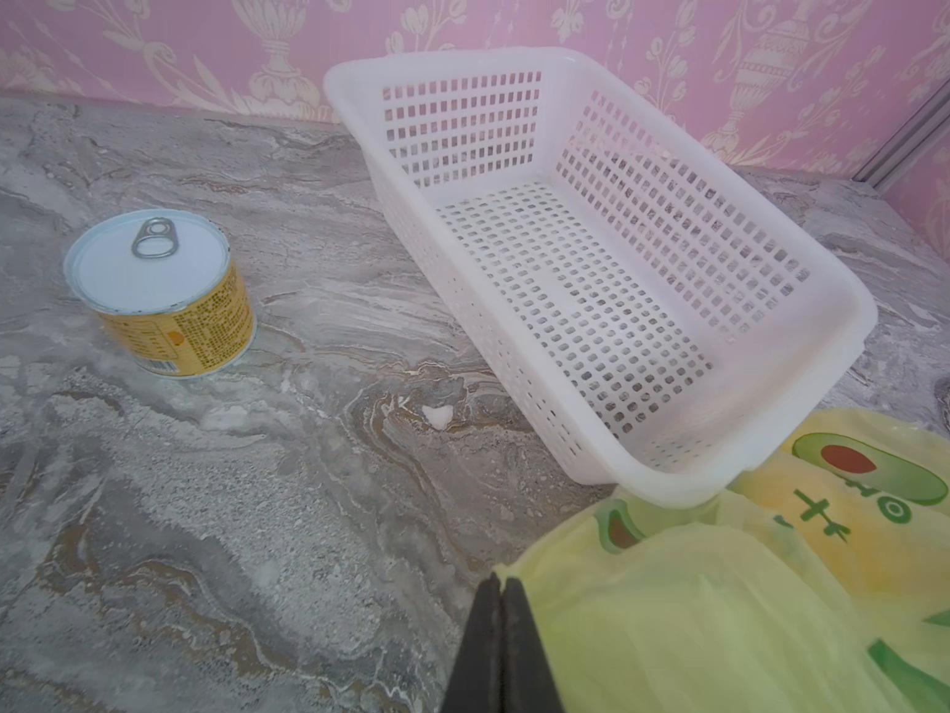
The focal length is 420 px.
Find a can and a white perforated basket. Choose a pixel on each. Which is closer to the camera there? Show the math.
Can: at (151, 270), depth ~ 22.8 cm
White perforated basket: at (665, 321), depth ~ 38.3 cm
Compare the depths: 22.8 < 38.3
Closer to the camera: can
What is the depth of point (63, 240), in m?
0.29
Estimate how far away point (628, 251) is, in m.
0.41
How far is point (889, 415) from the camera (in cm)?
38.9
